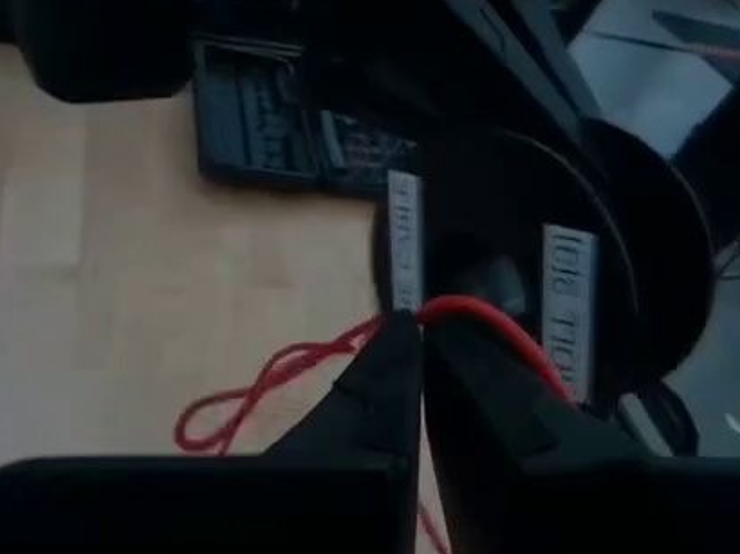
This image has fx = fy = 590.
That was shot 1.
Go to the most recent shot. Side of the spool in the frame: right.
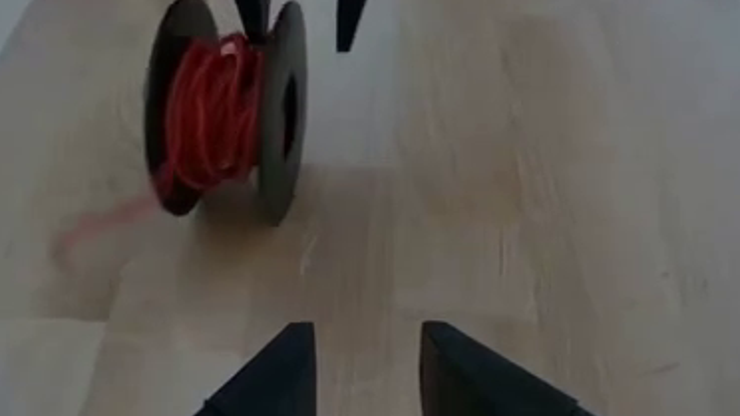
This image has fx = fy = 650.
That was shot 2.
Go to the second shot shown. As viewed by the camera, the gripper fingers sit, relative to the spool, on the right.
